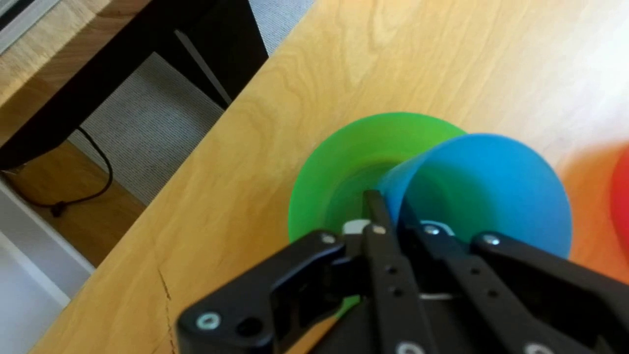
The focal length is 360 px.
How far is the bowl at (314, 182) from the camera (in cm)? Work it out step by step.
Actual span ≈ 9.4 cm
Opposite edges: (288, 224), (422, 114)
Apparent span = √((422 − 288)² + (224 − 114)²) = 173 px
Distance = focal length × actual span / apparent span = 360 × 9.4 / 173 = 19.6 cm
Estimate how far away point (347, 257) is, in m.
0.120
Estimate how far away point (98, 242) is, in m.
1.052
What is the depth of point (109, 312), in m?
0.236
